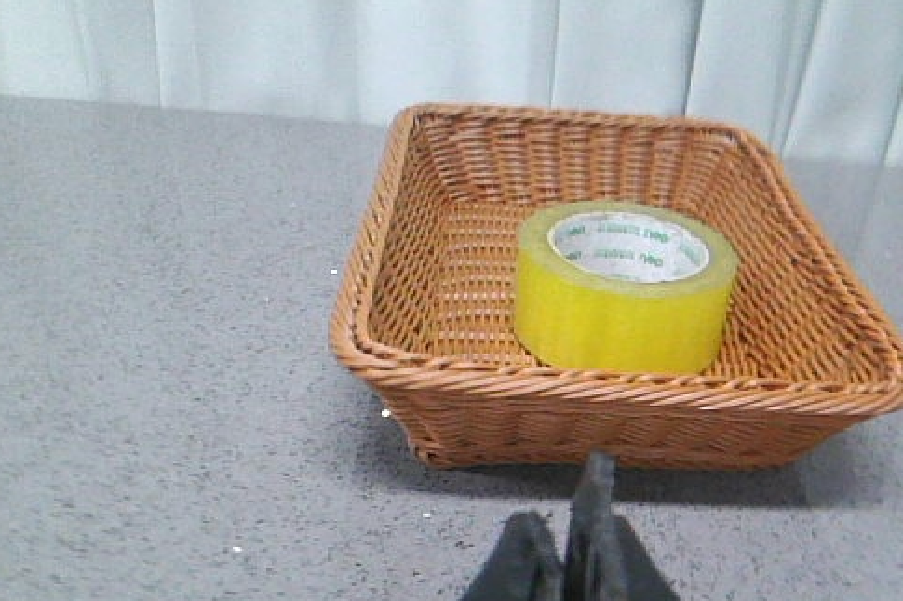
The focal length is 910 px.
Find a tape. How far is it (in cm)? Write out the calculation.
Position in the image: (622, 281)
Edge pixels: (516, 280), (728, 292)
Size in the image = √((728 - 516)² + (292 - 280)²) = 212 px
Physical size ≈ 10.3 cm
Distance = focal length × physical size / size in the image = 910 × 10.3 / 212 = 44.2 cm
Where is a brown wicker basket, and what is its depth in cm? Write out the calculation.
Position in the image: (812, 361)
Edge pixels: (341, 284), (865, 288)
Size in the image = √((865 - 341)² + (288 - 284)²) = 524 px
Physical size ≈ 24.3 cm
Distance = focal length × physical size / size in the image = 910 × 24.3 / 524 = 42.2 cm
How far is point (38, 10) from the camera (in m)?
0.704
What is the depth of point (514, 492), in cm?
38.6
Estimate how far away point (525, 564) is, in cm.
10.3
